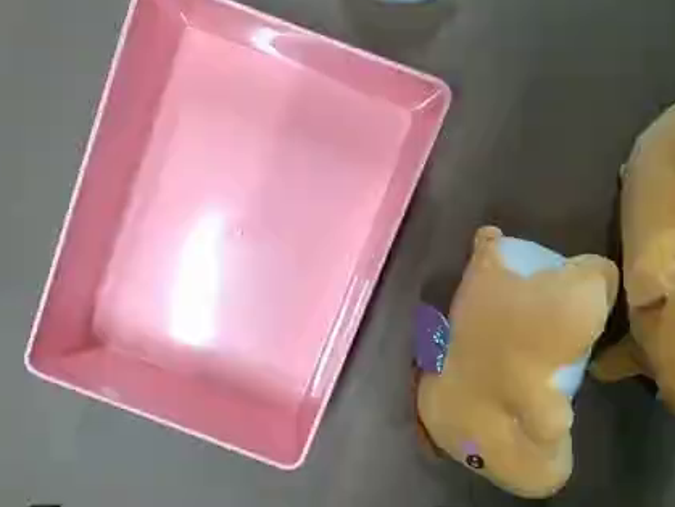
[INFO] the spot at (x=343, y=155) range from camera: 22 in
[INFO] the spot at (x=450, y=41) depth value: 22 in
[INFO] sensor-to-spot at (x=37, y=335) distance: 19 in
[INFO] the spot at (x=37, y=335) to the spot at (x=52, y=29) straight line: 11 in
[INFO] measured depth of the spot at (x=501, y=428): 19 in
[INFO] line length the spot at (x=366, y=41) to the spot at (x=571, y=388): 13 in
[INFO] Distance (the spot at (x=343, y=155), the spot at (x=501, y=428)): 10 in
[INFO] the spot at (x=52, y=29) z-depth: 22 in
